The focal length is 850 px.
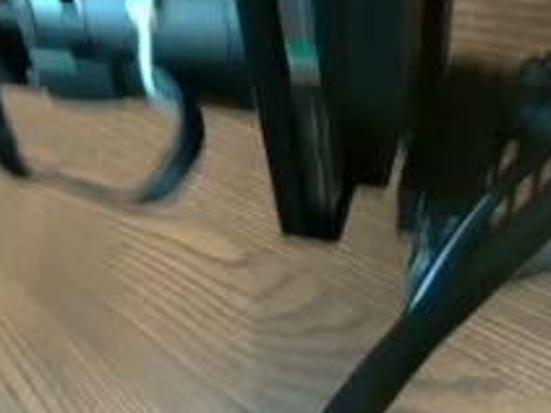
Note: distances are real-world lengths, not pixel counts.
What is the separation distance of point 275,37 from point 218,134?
1.241ft

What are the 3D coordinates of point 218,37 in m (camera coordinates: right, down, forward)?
(-0.011, -0.030, 0.160)

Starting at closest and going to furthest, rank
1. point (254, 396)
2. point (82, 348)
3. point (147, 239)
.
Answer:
point (254, 396) → point (147, 239) → point (82, 348)

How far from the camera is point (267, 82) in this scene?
0.498 ft

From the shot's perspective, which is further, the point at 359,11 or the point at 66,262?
the point at 66,262

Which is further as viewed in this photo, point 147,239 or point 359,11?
point 147,239

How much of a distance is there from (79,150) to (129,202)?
0.351 feet

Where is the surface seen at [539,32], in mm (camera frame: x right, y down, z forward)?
(103, -67, 350)

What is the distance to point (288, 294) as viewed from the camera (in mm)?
444

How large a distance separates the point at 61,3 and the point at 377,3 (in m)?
0.066

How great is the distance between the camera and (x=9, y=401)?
2.364 ft

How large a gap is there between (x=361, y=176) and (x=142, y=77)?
5.0cm

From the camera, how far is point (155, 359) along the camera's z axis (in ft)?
1.769

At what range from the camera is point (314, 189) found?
18.1 cm

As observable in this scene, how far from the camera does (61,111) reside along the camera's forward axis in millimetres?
720

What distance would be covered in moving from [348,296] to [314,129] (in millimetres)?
252

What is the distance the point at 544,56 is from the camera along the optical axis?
13.64 inches

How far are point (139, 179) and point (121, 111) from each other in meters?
0.066

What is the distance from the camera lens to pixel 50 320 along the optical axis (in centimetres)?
67.4

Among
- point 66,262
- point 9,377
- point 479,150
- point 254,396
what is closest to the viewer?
point 479,150

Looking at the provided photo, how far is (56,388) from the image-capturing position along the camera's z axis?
0.647 metres

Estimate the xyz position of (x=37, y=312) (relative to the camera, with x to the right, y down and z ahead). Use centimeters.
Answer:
(-20.0, 8.9, 69.6)

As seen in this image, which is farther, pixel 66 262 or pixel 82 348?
pixel 66 262
